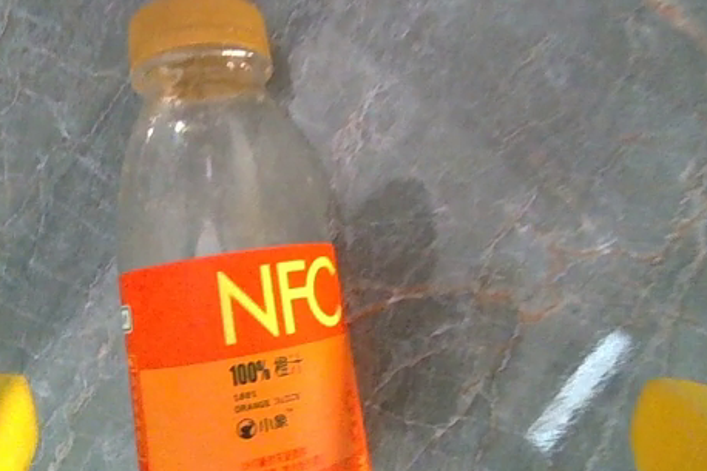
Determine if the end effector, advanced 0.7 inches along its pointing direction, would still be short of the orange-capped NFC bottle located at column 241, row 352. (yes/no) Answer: Yes.
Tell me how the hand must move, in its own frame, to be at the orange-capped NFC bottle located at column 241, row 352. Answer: Left: 0.8 inches; down: 0.9 inches; forward: 1.4 inches.
